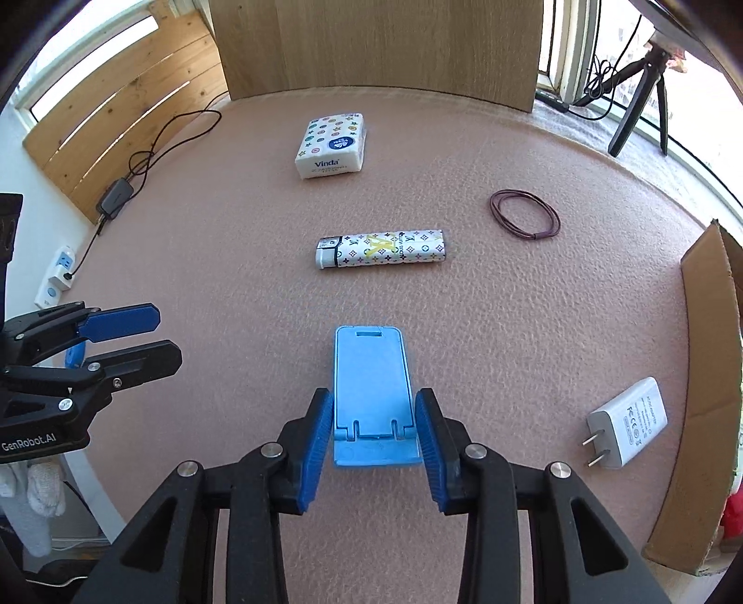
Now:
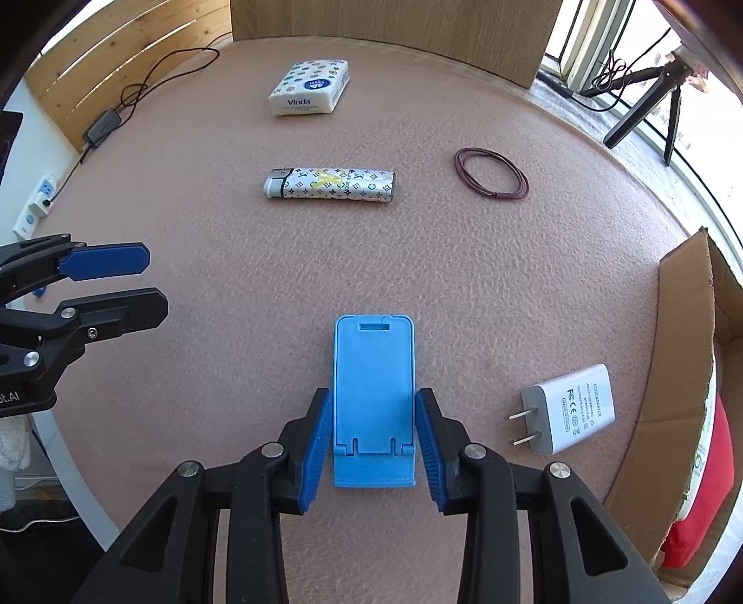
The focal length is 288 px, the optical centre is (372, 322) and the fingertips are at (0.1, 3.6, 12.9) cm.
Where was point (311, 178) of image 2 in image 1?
[364, 245]
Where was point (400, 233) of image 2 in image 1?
[459, 291]
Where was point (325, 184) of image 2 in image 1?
[379, 250]
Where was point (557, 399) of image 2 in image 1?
[620, 419]
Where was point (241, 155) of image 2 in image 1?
[279, 224]
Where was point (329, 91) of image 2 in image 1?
[355, 149]
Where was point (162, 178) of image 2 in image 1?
[195, 250]
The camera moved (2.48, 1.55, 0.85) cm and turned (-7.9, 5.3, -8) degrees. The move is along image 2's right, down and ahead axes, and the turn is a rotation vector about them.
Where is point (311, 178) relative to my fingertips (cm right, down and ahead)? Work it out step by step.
In image 1: (364, 245)
Lens distortion: too large to triangulate
Estimated depth: about 15.8 cm
Right of the camera: about -3.8 cm
Down from the camera: about -8.9 cm
From the fingertips = (right, down, depth) - fingertips = (-3.8, -8.9, 15.8) - (0.1, 3.6, 12.9) = (-3.9, -12.5, 2.9) cm
If I closed now, would that point be between the fingertips? no
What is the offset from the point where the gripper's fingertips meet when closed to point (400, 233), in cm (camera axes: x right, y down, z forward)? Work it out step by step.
In image 1: (459, 291)
Lens distortion: too large to triangulate
Estimated depth: about 15.8 cm
Right of the camera: about 1.6 cm
Down from the camera: about -5.1 cm
From the fingertips = (right, down, depth) - fingertips = (1.6, -5.1, 15.8) - (0.1, 3.6, 12.9) = (1.5, -8.7, 2.9) cm
If I closed now, would that point be between the fingertips? no
